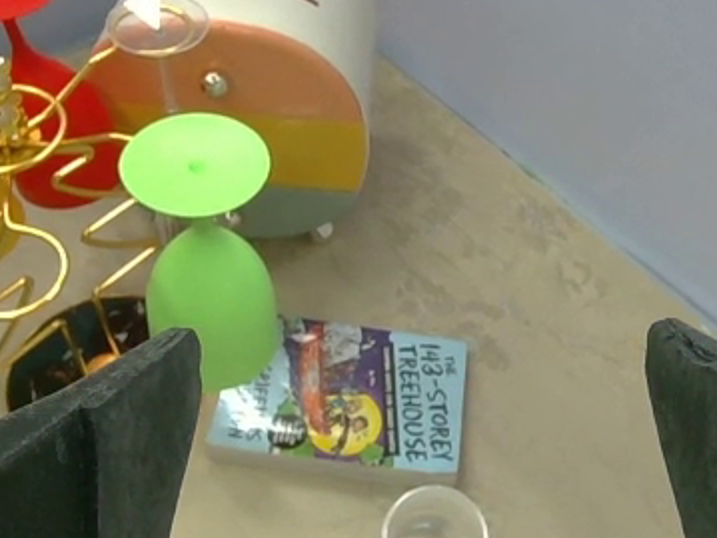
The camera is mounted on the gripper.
- Reading this photo left to right like a line of text, which comes first, the disc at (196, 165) or the book?
= the disc
- Which of the book or the disc would a ball rolled straight from the camera at constant speed hit first, if aimed at each in turn?
= the disc
- Does moving the disc a short way to the right in the image take it farther from the book?
= no
- If the disc were picked up and set down right beside the book, would it have moved mostly away from the camera or toward the camera?
= away from the camera
